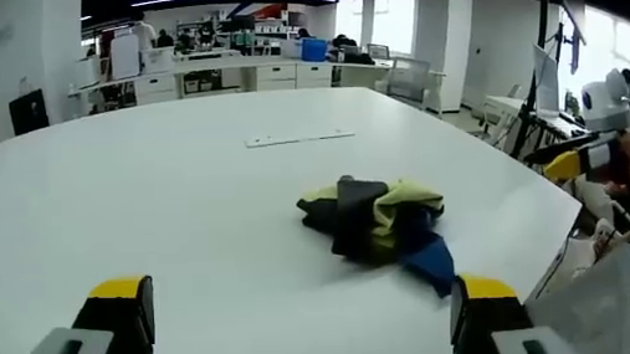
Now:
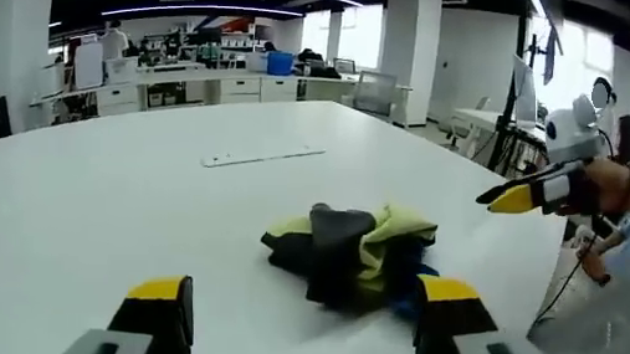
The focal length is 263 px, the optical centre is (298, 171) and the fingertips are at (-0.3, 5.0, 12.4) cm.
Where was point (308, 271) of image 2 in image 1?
[334, 230]
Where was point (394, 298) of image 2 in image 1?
[403, 254]
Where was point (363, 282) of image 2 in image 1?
[377, 238]
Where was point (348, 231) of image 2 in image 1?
[365, 195]
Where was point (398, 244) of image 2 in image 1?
[406, 208]
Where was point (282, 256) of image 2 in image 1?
[315, 219]
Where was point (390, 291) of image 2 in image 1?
[400, 248]
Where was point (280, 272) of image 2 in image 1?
[310, 231]
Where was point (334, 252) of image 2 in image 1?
[353, 212]
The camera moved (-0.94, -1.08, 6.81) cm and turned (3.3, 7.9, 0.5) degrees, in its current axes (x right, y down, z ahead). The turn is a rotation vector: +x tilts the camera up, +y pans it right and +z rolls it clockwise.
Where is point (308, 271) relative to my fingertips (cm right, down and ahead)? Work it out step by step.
Match in image 1: (334, 230)
Lens distortion: too large to triangulate
Depth by eye ≈ 28.8 cm
Right of the camera ≈ 1.2 cm
Down from the camera ≈ 11.5 cm
From the fingertips = (right, down, depth) - fingertips = (1.2, 11.5, 28.8) - (-0.3, 5.0, 12.4) = (1.5, 6.5, 16.4) cm
Between the fingers? no
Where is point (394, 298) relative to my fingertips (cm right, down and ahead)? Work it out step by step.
Match in image 1: (403, 254)
Lens distortion: too large to triangulate
Depth by eye ≈ 24.2 cm
Right of the camera ≈ 10.2 cm
Down from the camera ≈ 13.5 cm
From the fingertips = (right, down, depth) - fingertips = (10.2, 13.5, 24.2) - (-0.3, 5.0, 12.4) = (10.5, 8.5, 11.8) cm
Between the fingers? no
